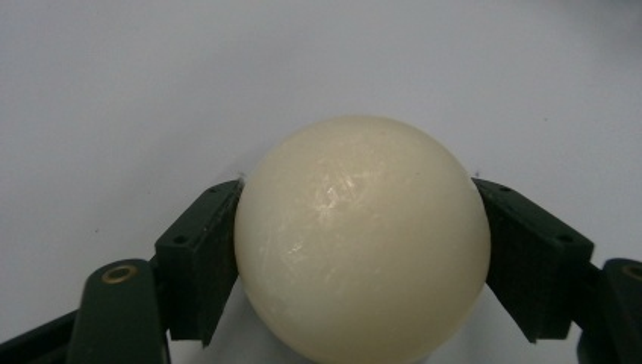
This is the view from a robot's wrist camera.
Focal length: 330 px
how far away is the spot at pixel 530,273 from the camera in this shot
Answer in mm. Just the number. 72
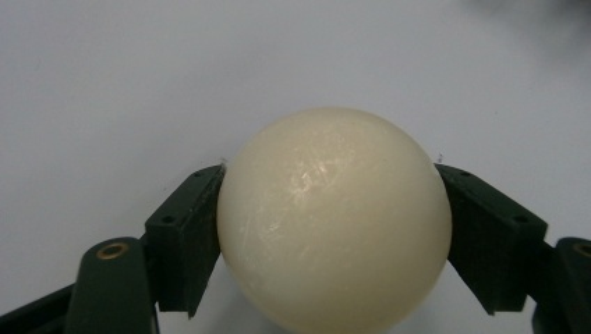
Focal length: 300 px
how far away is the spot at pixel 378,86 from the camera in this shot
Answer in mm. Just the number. 167
